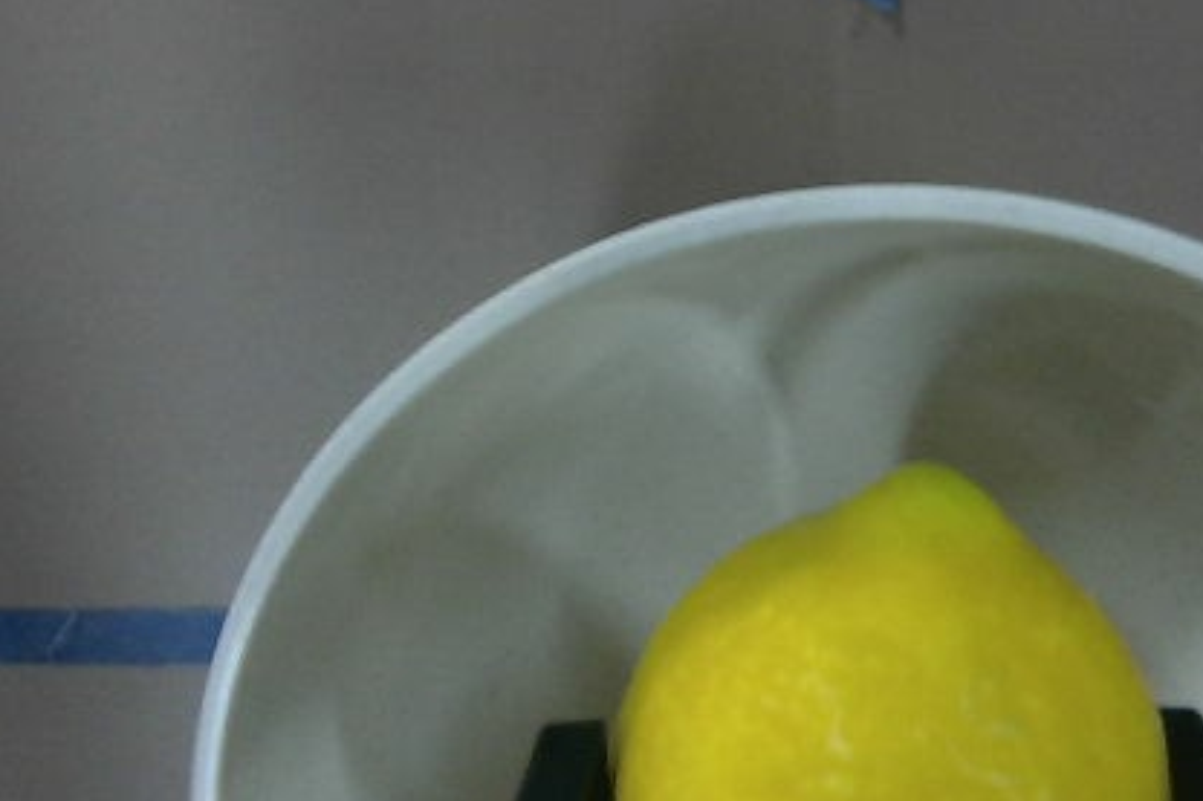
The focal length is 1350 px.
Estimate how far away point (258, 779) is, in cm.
14.8
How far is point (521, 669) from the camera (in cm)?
19.3
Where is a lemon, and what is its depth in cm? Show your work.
Position in the image: (892, 747)
Edge pixels: (617, 727), (1158, 727)
Apparent size = 1158 - 617 = 541 px
Real size ~ 5.7 cm
Depth = focal length * real size / apparent size = 1350 * 5.7 / 541 = 14.2 cm
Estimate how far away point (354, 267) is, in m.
0.208
